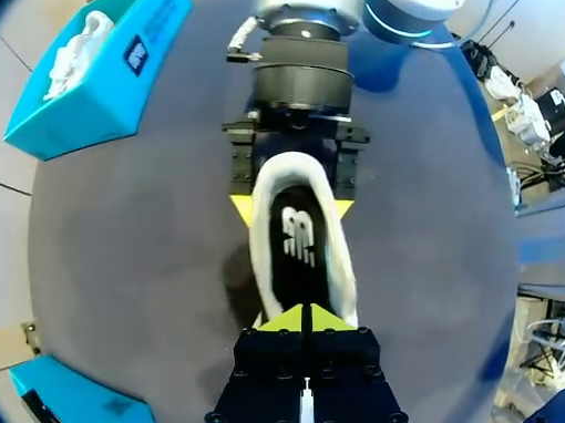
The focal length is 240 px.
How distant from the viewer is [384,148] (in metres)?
0.287

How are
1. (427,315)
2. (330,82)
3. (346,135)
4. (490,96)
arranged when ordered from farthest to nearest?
(490,96), (427,315), (346,135), (330,82)

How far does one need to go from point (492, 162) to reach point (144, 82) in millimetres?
606

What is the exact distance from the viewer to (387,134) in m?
0.291

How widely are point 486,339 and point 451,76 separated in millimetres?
500

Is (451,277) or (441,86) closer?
(451,277)

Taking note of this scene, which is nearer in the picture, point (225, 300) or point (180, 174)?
point (225, 300)

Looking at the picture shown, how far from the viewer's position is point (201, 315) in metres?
0.250

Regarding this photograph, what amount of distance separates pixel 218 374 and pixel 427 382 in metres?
0.297

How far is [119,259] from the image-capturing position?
10.28 inches

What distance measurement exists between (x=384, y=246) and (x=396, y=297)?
67mm

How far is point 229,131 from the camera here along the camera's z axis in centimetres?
20.4

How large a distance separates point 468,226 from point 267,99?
0.328m

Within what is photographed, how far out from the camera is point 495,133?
29.8 centimetres

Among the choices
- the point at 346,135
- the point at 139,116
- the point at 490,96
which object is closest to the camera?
the point at 346,135

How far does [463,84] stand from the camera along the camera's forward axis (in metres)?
0.317

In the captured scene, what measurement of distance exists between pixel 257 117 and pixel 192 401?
0.362m

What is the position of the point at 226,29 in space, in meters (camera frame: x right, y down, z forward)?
(-0.116, -0.339, 0.332)

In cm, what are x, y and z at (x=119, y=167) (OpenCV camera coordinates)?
(-24.6, -6.5, 28.4)

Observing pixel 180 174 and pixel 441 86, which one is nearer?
pixel 180 174

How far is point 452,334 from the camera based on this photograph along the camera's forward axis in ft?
0.786

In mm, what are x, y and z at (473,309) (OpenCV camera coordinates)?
(286, 151, 245)

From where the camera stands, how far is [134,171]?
0.927 ft
